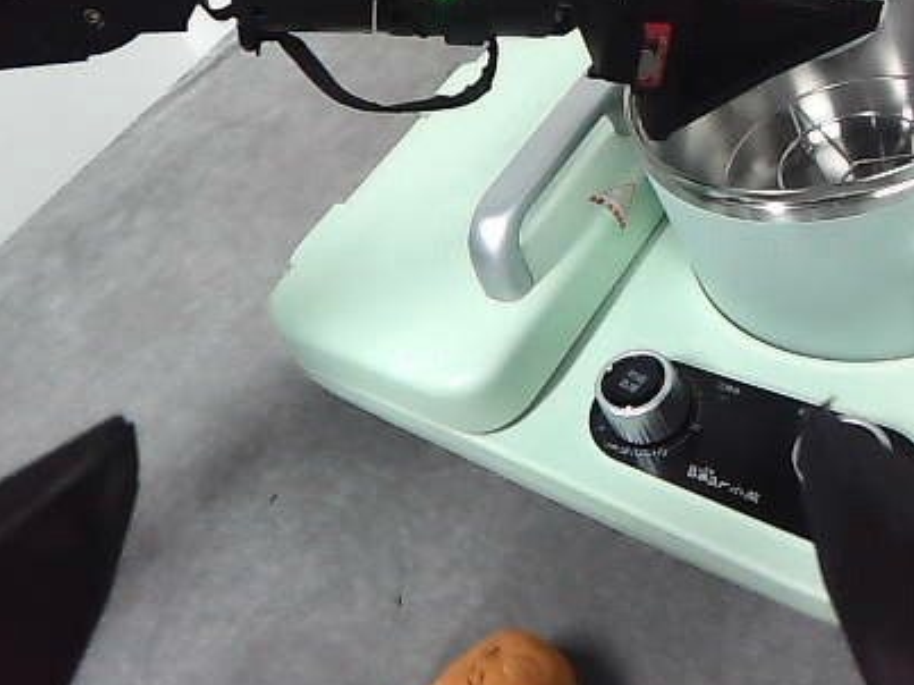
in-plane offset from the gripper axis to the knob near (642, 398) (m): right by 0.068 / down by 0.145
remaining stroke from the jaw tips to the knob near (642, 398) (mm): 241
